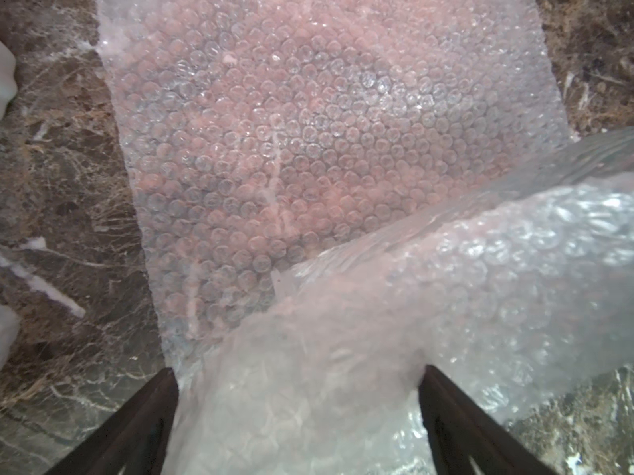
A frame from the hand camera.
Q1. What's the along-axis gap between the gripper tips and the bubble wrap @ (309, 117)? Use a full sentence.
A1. The approach-axis offset between the TCP and the bubble wrap @ (309, 117) is 11.6 cm.

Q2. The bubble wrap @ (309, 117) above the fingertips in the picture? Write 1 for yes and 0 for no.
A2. 1.

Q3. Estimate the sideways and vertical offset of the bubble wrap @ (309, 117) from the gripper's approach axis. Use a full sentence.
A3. In the gripper's own frame, pointing the fingers straight at the bubble wrap @ (309, 117) calls for a shift of 0.8 cm to the right and 7.1 cm up.

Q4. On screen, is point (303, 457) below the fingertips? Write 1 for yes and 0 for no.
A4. 1.

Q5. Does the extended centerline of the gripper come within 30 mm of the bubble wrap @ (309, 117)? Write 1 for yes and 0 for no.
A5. 0

